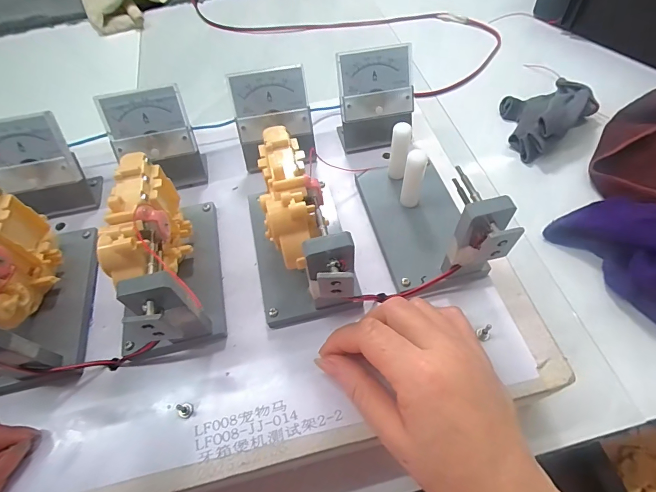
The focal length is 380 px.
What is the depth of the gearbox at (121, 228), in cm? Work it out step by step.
Endpoints: (139, 151), (139, 276)
Real span ≈ 8.3 cm
Apparent span = 276 − 151 = 125 px
Distance = focal length × real span / apparent span = 380 × 8.3 / 125 = 25.2 cm
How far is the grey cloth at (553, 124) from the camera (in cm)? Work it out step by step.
Endpoints: (510, 147), (588, 86)
Real span ≈ 11.6 cm
Apparent span = √((588 − 510)² + (147 − 86)²) = 99 px
Distance = focal length × real span / apparent span = 380 × 11.6 / 99 = 44.5 cm
